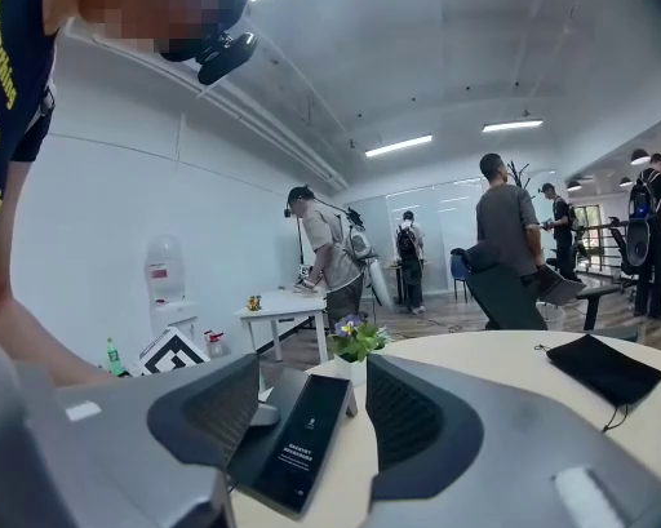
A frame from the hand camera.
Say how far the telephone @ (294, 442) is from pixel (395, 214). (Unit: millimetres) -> 4661
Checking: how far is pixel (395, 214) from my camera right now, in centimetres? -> 437.4
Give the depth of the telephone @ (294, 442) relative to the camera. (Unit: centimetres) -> 19.9
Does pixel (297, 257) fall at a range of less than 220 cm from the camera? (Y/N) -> N
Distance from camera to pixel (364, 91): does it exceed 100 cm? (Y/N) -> Y
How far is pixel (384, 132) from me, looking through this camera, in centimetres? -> 362.0
